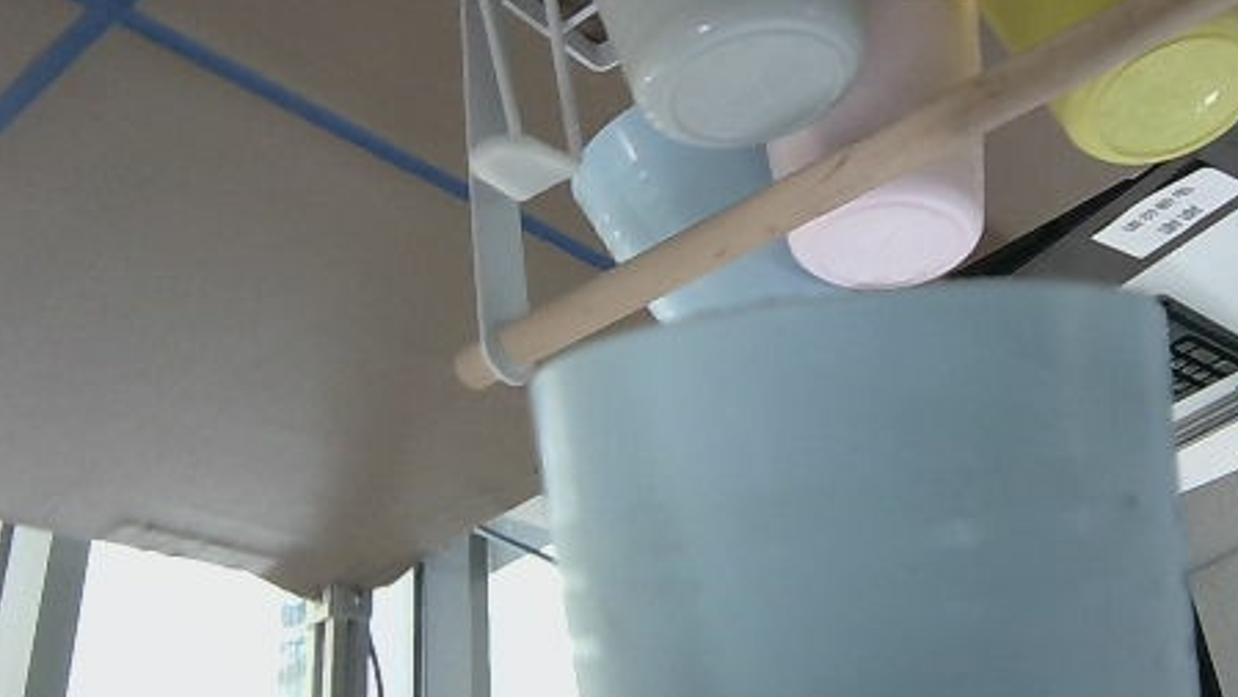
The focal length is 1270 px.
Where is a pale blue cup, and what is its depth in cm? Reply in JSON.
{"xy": [867, 535], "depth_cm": 9.8}
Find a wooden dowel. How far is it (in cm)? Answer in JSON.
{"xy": [1167, 9], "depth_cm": 28.4}
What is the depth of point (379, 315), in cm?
62.6
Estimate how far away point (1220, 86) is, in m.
0.33
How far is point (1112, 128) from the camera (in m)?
0.34
